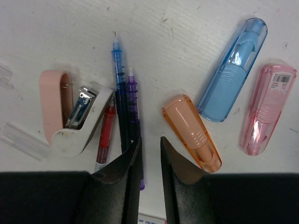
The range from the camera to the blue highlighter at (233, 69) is 14 centimeters.
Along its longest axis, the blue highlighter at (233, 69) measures 8 centimeters.
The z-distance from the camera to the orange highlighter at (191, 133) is 16 centimeters.
